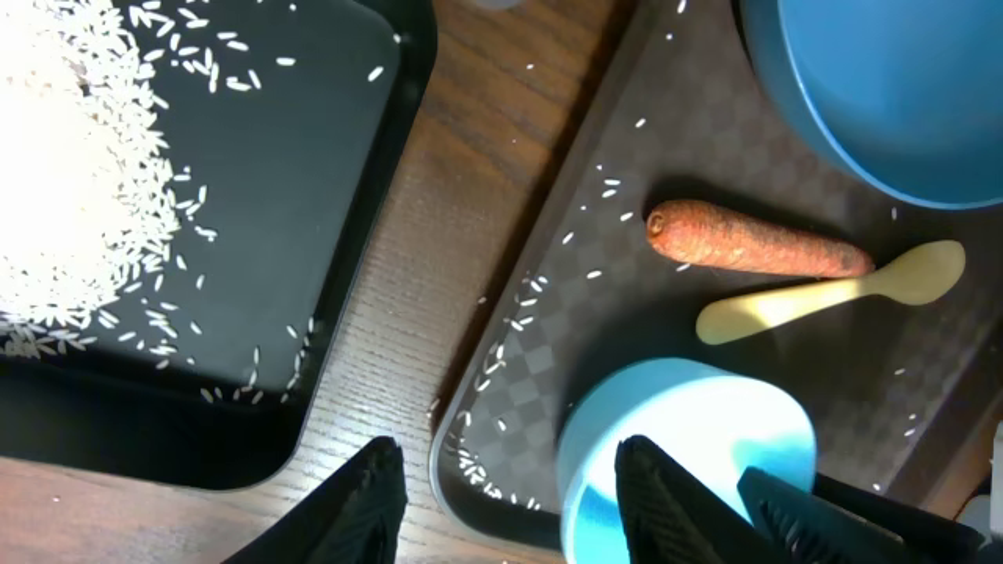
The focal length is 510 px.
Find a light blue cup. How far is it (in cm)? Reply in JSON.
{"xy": [723, 420], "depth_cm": 23.2}
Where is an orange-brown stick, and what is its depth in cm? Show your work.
Position in the image: (701, 234)
Edge pixels: (756, 271), (764, 221)
Size in pixels = √((764 − 756)² + (271 − 221)²) = 51 px
Real size ≈ 2.1 cm
Distance from the camera = focal length × real size ÷ size in pixels = 510 × 2.1 ÷ 51 = 21.0 cm
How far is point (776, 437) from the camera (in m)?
0.225
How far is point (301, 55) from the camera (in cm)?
18.0
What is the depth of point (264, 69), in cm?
17.9
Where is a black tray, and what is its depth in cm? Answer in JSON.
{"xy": [886, 365], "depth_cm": 28.3}
